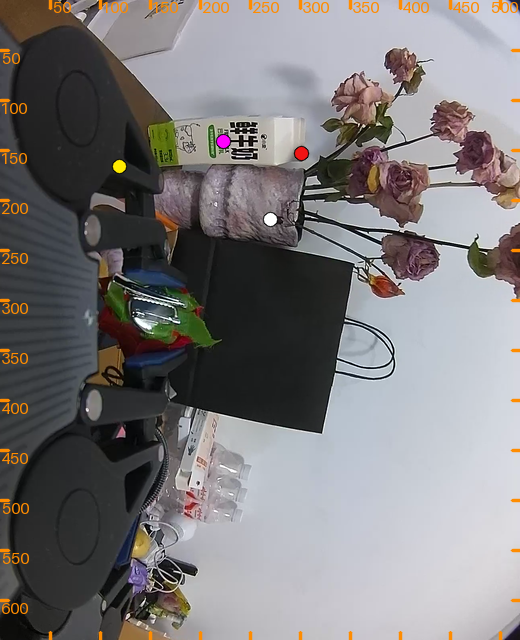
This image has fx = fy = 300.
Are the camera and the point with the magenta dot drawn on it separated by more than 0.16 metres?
yes
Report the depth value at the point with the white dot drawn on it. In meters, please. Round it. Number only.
0.41
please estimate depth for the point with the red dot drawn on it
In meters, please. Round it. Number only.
0.40
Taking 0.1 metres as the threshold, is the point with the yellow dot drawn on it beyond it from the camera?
no
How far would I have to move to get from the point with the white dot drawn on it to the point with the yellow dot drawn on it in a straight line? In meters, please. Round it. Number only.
0.36
